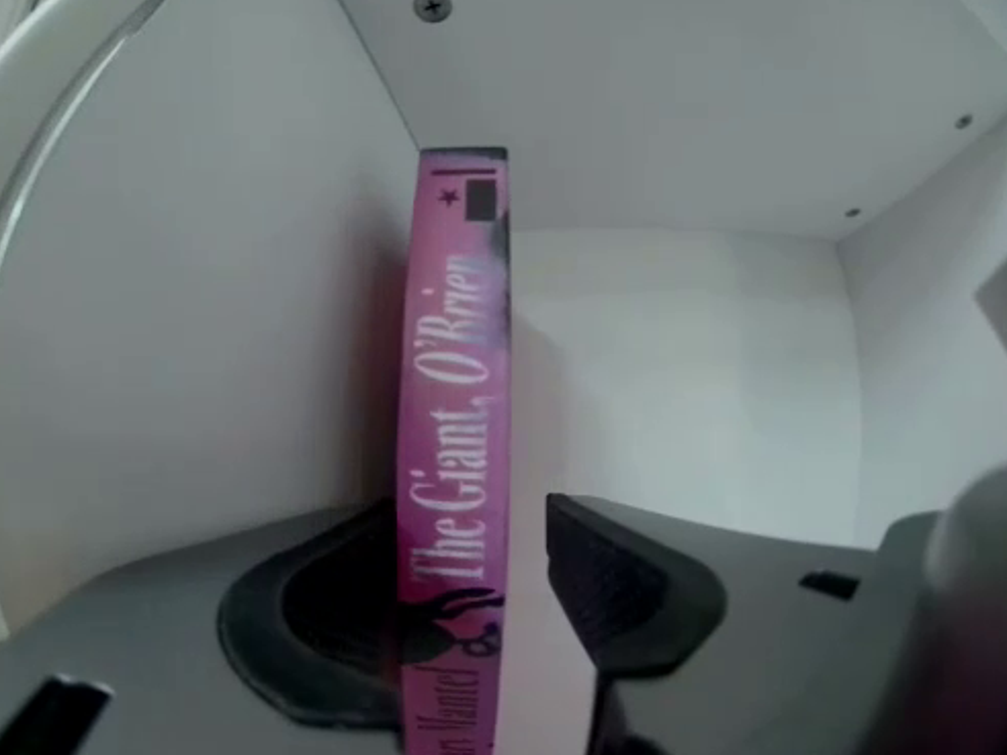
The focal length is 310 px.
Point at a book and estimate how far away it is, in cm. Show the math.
Location: (455, 457)
Endpoints: (396, 468), (510, 468)
Size in the image = 510 - 396 = 114 px
Real size ~ 3.0 cm
Distance = focal length * real size / size in the image = 310 * 3.0 / 114 = 8.2 cm
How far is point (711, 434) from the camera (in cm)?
19.9
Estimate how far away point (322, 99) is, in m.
0.075
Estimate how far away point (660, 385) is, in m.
0.211
